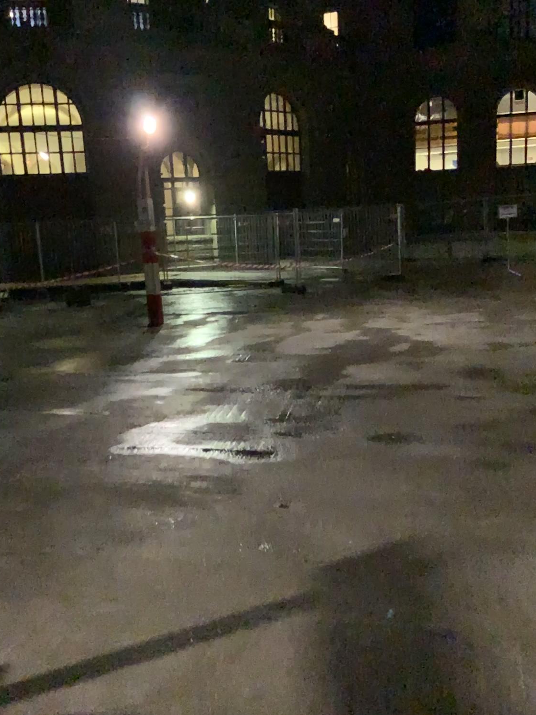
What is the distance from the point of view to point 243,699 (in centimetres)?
208

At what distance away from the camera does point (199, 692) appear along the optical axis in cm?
212

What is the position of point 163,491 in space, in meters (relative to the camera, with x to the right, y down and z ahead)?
(-0.53, 0.68, 3.90)

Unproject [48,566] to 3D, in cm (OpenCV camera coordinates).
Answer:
(-87, 83, 302)

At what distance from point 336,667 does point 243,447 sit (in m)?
2.51

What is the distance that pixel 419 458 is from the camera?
14.1 feet

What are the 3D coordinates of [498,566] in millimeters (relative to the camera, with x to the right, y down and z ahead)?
(854, 778, 2830)

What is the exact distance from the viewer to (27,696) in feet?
7.08

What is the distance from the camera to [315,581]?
9.10 feet

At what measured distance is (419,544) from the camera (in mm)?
3064

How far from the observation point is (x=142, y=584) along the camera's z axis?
9.24 ft

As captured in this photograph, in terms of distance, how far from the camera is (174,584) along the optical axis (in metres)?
2.80

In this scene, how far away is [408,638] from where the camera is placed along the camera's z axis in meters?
2.36

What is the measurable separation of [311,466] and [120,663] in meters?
2.10

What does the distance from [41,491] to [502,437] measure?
2671 millimetres
